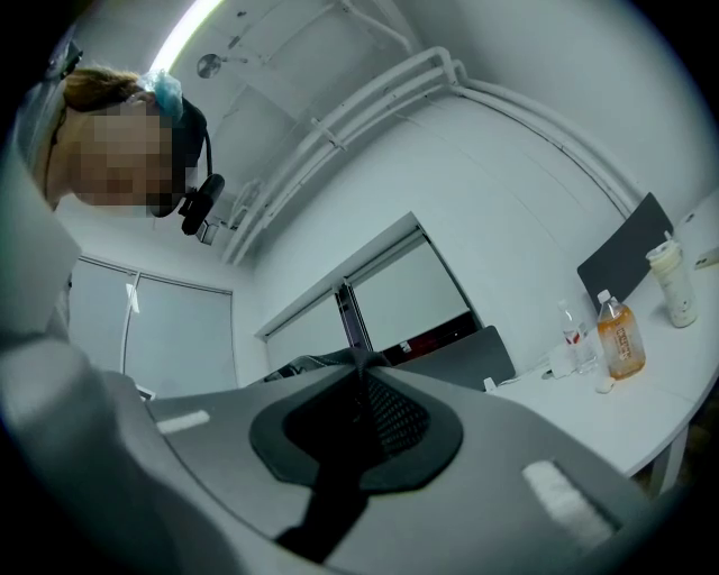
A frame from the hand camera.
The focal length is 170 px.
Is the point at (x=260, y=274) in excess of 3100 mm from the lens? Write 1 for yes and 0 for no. 0
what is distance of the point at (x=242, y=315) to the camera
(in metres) It's 1.809 m away.
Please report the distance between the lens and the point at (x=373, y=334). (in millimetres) 1156 mm, roughly.
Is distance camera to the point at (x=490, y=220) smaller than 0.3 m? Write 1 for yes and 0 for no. 0
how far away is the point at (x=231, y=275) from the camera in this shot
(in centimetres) It's about 193.1 cm away.
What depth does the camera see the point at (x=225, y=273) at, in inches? It's roughly 73.5 in from the lens.
